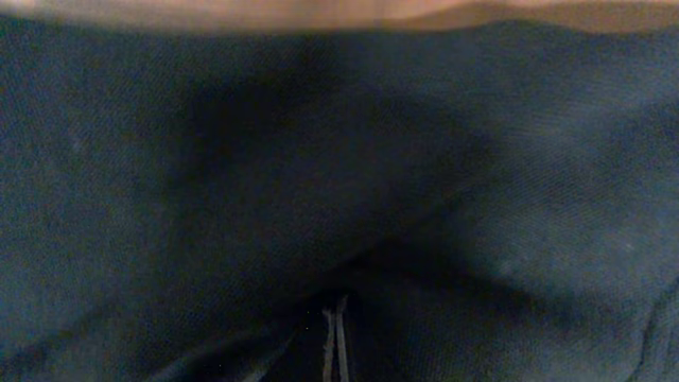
The camera is separated from the spot at pixel (x=303, y=335) by 67 millimeters.
The distance from the spot at pixel (x=416, y=162) to the spot at pixel (x=57, y=85) is 115 millimeters.
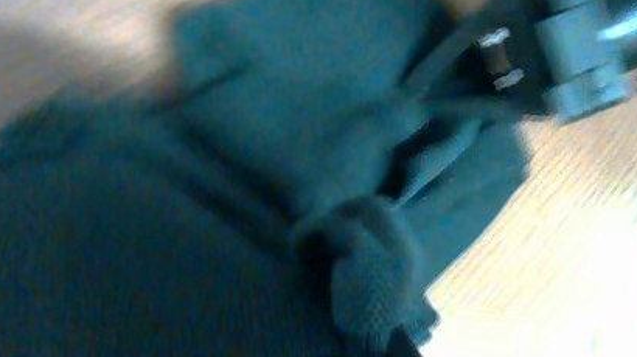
The camera is separated from the spot at pixel (x=412, y=173) by 269 millimeters.
The distance from the spot at pixel (x=530, y=126) to the spot at pixel (x=84, y=255) is 266 millimeters.
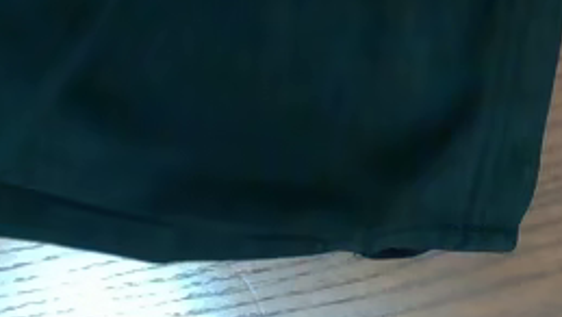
The camera is separated from the spot at pixel (x=135, y=146) by 230 millimeters.
The distance from the spot at pixel (x=103, y=131) to the spot at pixel (x=222, y=31) is 50 millimeters.
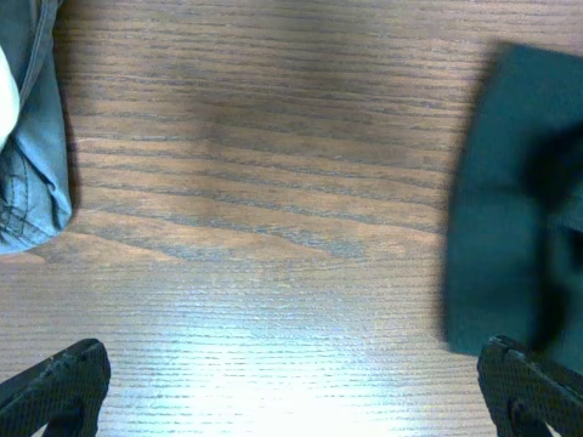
The camera is separated from the spot at pixel (x=272, y=60) by 238 millimeters.
The distance from the spot at pixel (x=272, y=60) to the spot at pixel (x=426, y=183) is 120 millimeters.
